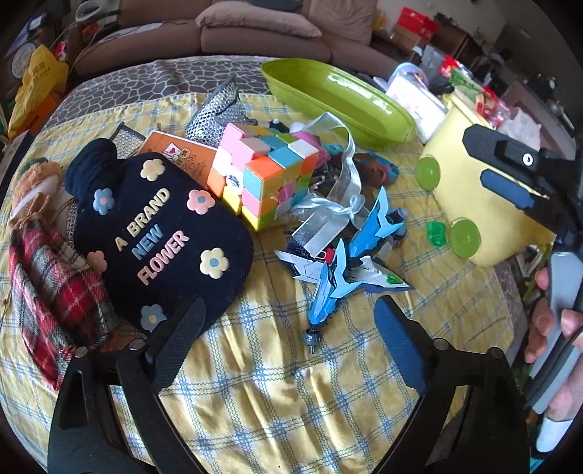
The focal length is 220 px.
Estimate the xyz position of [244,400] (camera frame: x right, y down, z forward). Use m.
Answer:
(-0.031, 0.115, 0.124)

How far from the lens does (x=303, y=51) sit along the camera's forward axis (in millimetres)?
768

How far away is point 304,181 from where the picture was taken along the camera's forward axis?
16.7 centimetres

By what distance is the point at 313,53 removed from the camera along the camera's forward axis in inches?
31.16

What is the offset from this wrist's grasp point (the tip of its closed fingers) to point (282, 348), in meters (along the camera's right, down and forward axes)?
(-0.005, 0.045, 0.015)

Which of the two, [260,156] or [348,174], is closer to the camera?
[260,156]

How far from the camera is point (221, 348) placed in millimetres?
136

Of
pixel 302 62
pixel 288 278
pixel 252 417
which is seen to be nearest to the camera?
pixel 252 417

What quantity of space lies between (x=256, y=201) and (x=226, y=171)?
35mm

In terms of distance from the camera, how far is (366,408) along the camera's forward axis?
138mm

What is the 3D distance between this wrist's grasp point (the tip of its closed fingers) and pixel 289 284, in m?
0.049

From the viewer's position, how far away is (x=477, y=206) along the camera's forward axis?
0.217 m

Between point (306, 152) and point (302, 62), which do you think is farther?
point (302, 62)

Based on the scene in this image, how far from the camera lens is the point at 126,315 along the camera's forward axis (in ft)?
0.393

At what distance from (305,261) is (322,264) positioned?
0.54 inches

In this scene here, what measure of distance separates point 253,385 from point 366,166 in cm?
22.1

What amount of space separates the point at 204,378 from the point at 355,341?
0.386ft

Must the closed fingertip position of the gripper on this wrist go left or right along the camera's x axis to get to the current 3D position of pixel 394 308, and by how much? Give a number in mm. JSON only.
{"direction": "right", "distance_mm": 47}

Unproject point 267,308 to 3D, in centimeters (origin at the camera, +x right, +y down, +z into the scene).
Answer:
(-1.6, 5.3, 15.8)

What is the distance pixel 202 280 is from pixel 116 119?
0.289 meters

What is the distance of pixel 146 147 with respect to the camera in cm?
16.8

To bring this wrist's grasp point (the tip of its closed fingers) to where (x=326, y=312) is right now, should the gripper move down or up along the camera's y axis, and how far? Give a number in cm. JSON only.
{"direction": "down", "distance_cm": 2.0}

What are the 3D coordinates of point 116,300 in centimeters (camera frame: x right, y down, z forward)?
(-12.2, 4.6, 11.9)

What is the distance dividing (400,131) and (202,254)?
380 millimetres

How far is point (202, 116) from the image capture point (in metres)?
0.185

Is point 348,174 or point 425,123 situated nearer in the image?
point 348,174

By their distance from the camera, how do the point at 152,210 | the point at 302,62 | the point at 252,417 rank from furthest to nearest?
the point at 302,62 > the point at 152,210 > the point at 252,417
